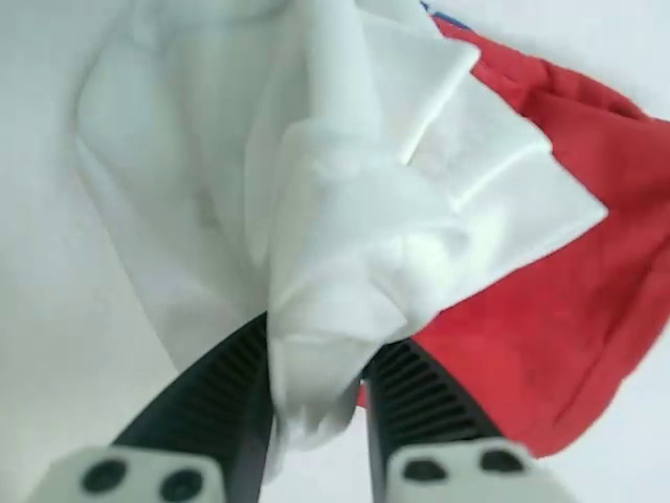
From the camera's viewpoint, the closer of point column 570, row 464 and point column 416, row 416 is point column 416, row 416.
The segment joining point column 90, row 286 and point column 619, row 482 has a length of 30.0 cm.
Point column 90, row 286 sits 21.0 cm from the camera.
